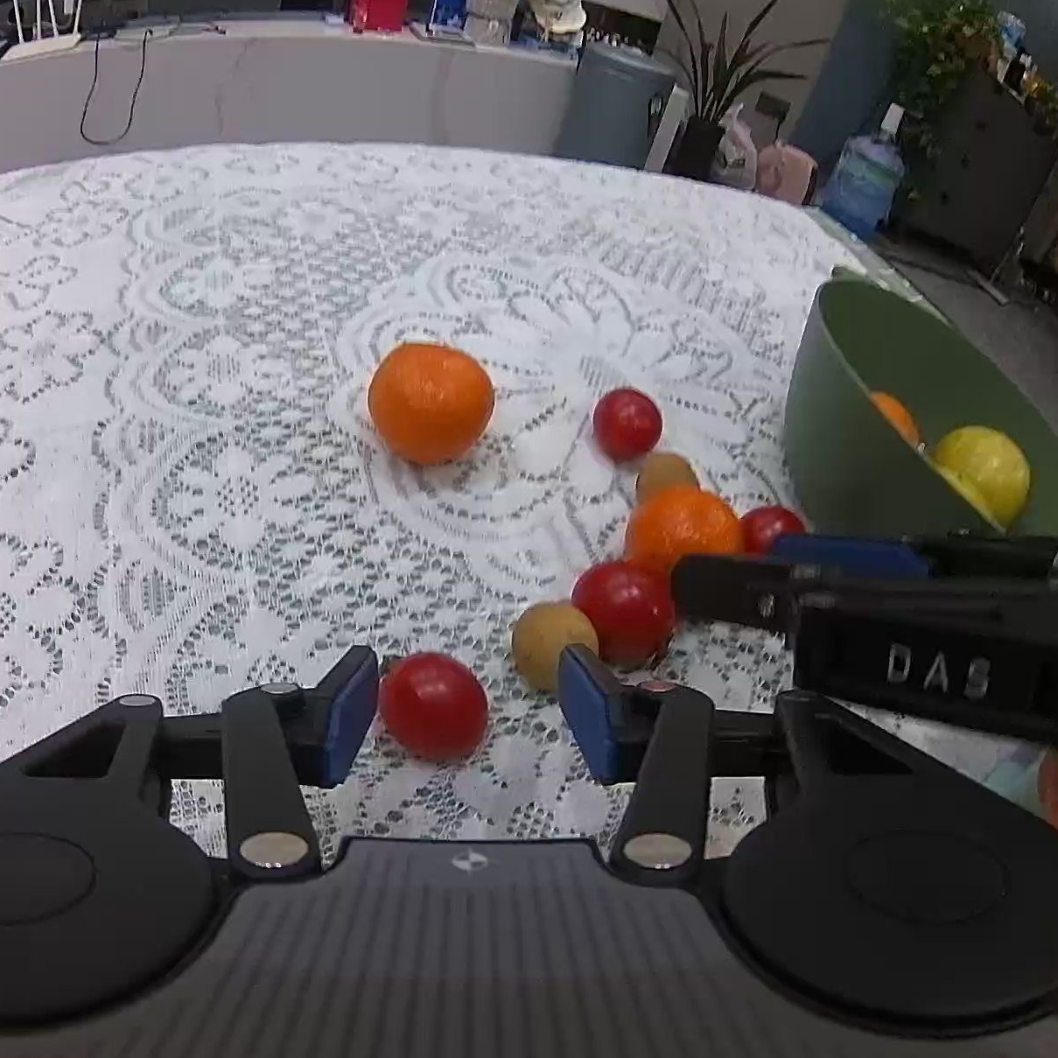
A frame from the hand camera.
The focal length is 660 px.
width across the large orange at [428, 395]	4.4 cm.
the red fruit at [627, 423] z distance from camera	26.3 cm.
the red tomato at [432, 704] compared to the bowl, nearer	The red tomato.
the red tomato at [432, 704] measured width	3.2 cm.
